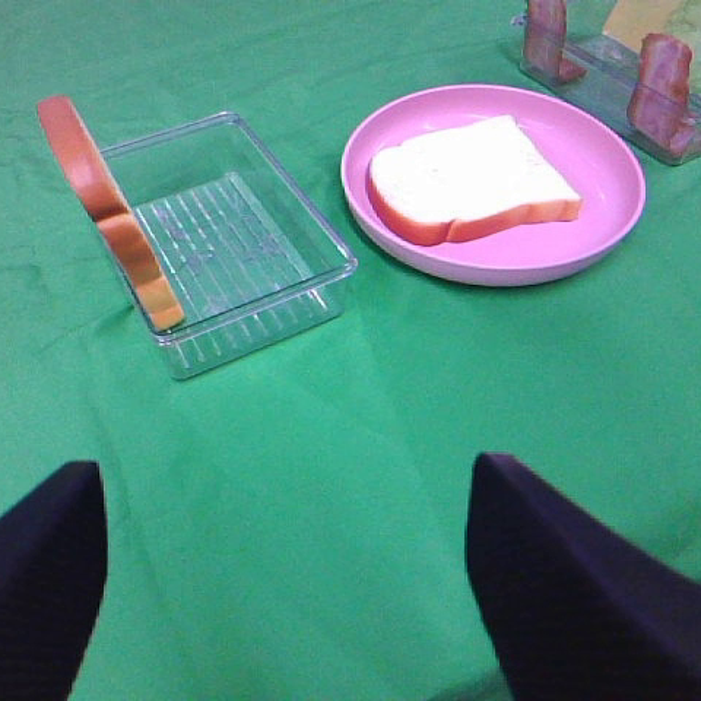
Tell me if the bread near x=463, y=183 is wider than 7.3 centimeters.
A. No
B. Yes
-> B
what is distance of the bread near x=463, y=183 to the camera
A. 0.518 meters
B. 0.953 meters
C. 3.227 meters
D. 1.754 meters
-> A
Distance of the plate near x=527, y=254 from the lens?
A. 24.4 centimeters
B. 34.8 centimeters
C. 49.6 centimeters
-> C
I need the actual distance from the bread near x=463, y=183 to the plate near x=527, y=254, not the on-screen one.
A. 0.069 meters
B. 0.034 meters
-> A
